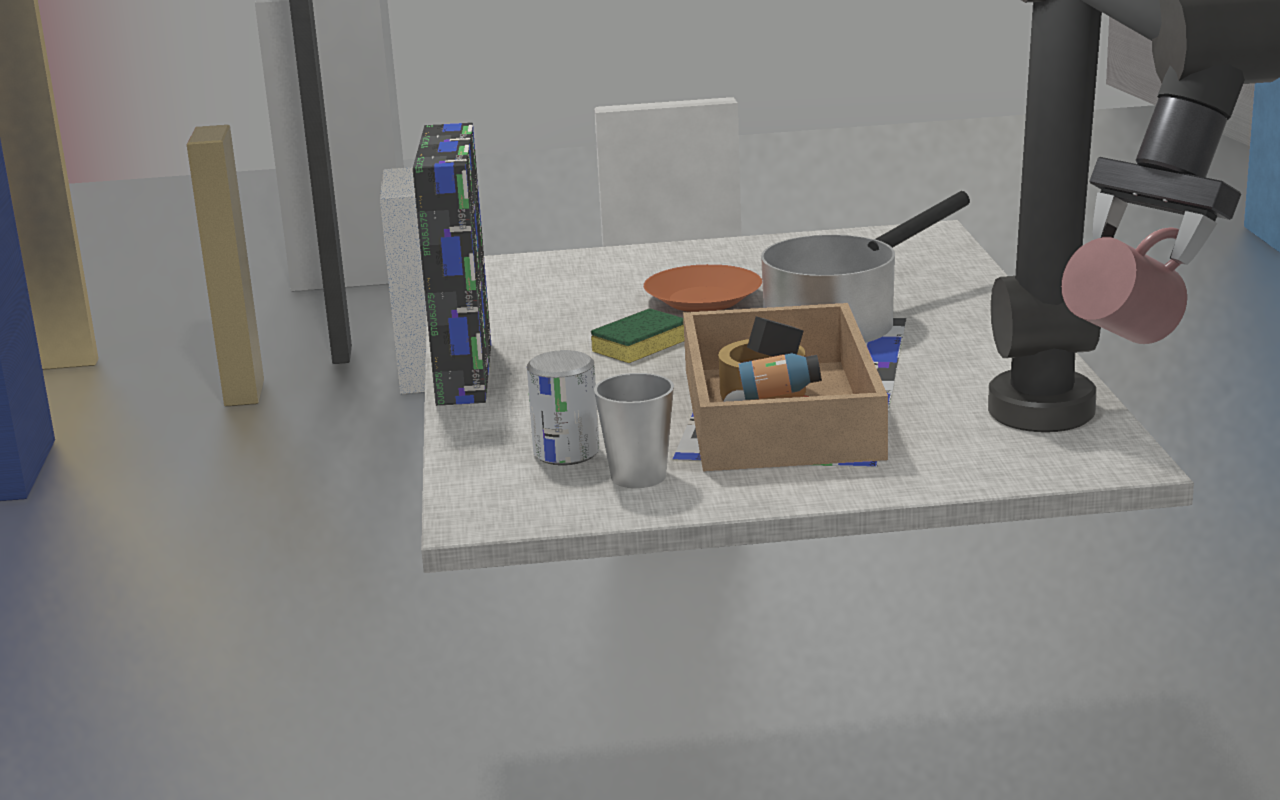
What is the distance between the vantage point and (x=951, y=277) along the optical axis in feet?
8.414

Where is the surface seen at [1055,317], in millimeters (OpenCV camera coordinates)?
(451, -90, 2026)

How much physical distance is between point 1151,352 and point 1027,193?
266.6 cm

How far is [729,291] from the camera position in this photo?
8.343ft

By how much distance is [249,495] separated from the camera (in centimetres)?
400.2

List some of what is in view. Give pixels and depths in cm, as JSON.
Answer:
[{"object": "mug", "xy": [1126, 288], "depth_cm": 169.4}, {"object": "plate", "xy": [702, 286], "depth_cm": 256.8}]

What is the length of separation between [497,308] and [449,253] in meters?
0.389

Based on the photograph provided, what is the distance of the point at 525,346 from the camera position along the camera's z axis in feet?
7.857

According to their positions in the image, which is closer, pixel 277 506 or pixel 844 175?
pixel 277 506

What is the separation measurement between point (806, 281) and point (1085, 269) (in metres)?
0.613

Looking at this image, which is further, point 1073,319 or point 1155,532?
point 1155,532

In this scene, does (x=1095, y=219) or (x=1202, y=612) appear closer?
(x=1095, y=219)

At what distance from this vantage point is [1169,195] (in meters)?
1.717

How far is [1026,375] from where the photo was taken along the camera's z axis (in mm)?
2070

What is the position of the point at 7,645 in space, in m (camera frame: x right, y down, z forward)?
(-1.166, 0.452, 3.440)

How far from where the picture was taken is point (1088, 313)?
1718mm

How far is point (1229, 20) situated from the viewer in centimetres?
169.4

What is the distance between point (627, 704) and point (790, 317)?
110.0cm
